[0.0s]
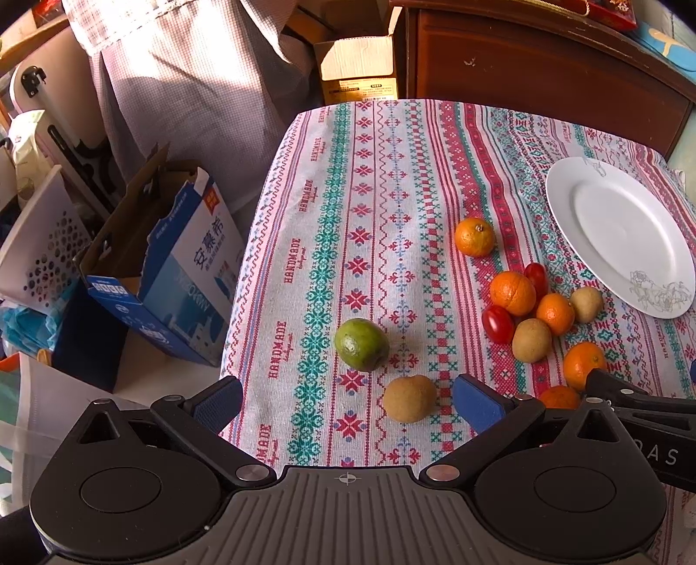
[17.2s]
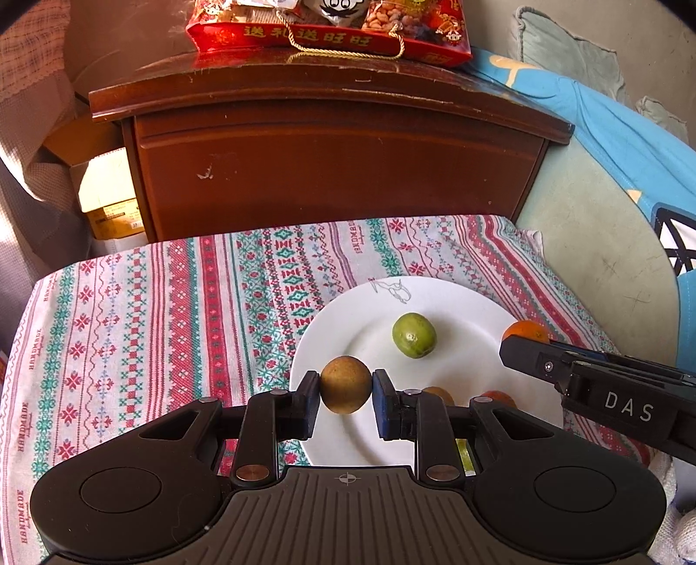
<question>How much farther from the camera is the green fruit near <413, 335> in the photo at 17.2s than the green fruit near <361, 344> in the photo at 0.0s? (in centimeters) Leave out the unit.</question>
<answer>3.8</answer>
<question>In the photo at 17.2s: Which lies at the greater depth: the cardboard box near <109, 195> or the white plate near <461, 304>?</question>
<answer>cardboard box</answer>
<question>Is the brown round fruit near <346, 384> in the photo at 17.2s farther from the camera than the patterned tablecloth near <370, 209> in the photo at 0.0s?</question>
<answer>no</answer>
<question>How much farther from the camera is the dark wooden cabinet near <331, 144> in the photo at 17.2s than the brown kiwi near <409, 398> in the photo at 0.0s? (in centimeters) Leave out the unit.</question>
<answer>9.8</answer>
